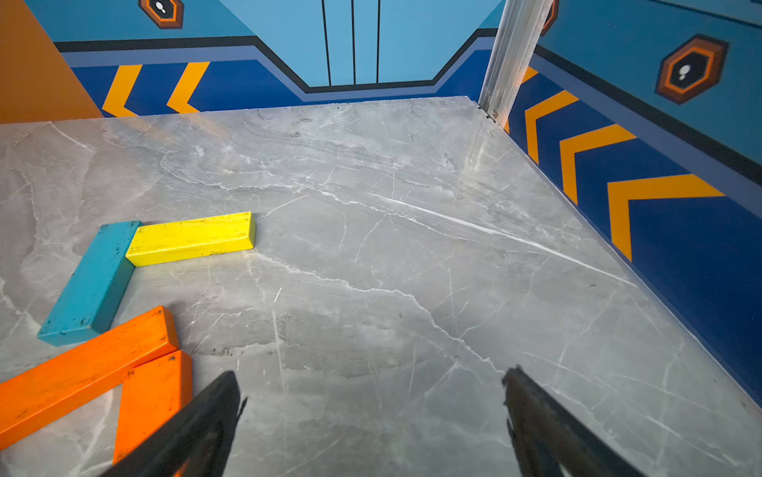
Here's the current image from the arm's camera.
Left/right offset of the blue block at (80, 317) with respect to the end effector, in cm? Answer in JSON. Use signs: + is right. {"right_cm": -19.1}
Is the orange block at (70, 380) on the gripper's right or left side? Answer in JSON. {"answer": "left"}
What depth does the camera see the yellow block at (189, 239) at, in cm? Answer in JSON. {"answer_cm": 21.3}
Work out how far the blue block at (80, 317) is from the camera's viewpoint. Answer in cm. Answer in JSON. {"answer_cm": 17.3}
